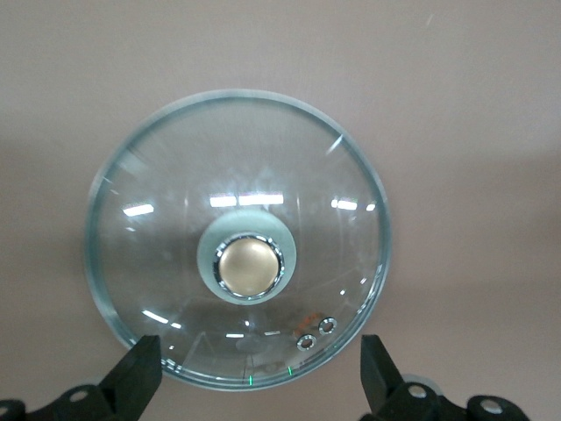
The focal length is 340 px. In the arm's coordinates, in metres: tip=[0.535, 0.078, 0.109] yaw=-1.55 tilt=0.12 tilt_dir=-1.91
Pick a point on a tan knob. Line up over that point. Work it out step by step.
Tan knob: at (248, 265)
Going straight down, the gripper lands at: (256, 295)
Offset right in the image ~ -0.005 m
Offset up in the image ~ 0.022 m
Image right, in the arm's axes = (cos(yaw), sin(yaw)) = (cos(-1.55), sin(-1.55)) = (0.021, -1.000)
Image up, in the arm's axes = (-sin(yaw), cos(yaw)) = (1.000, 0.021)
Move = offset right * image right + offset up * image up = -0.005 * (0.021, -1.000) + 0.022 * (1.000, 0.021) = (0.022, 0.005) m
New position = tip + move = (0.535, 0.078) + (0.022, 0.005) = (0.557, 0.083) m
Distance to move = sqrt(0.022**2 + 0.005**2) = 0.023 m
Lined up before moving (within 0.02 m)? 0.023 >= 0.02, so no
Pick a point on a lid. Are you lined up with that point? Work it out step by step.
Lid: at (238, 221)
Going straight down, the gripper lands at: (256, 295)
Offset right in the image ~ -0.010 m
Offset up in the image ~ 0.048 m
Image right, in the arm's axes = (cos(yaw), sin(yaw)) = (cos(-1.55), sin(-1.55)) = (0.021, -1.000)
Image up, in the arm's axes = (-sin(yaw), cos(yaw)) = (1.000, 0.021)
Move = offset right * image right + offset up * image up = -0.010 * (0.021, -1.000) + 0.048 * (1.000, 0.021) = (0.048, 0.011) m
New position = tip + move = (0.535, 0.078) + (0.048, 0.011) = (0.583, 0.089) m
Distance to move = sqrt(0.048**2 + 0.011**2) = 0.049 m
Lined up (within 0.02 m)? 0.049 >= 0.02, so no
